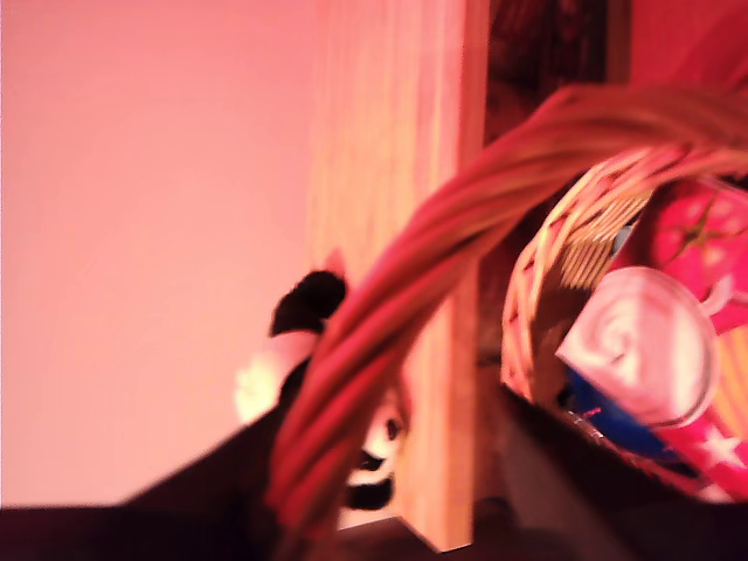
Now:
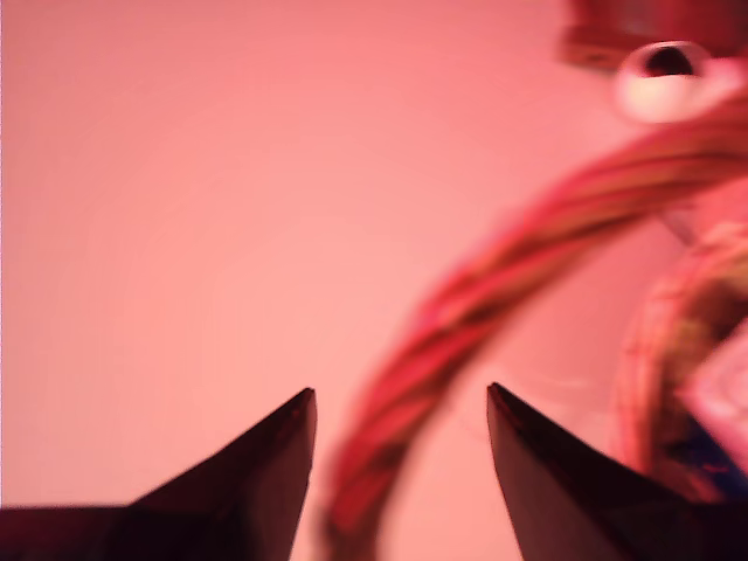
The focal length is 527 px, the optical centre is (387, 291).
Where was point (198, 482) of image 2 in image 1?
on the gripper
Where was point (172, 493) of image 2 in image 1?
on the gripper
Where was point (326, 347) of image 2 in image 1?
[83, 114]
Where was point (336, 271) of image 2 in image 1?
[84, 54]
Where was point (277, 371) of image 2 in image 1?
[42, 133]
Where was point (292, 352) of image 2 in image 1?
[53, 118]
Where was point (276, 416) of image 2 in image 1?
on the gripper
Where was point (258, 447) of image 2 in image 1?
on the gripper
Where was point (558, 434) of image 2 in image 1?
on the gripper
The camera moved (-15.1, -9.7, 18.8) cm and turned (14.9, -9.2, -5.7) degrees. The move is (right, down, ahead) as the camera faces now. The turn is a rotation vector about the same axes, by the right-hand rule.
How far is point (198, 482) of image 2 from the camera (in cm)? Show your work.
In image 1: it moves with the camera, so can't triangulate
Depth ~ 8.7 cm
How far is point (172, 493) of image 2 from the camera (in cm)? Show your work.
In image 1: it moves with the camera, so can't triangulate
Depth ~ 8.4 cm
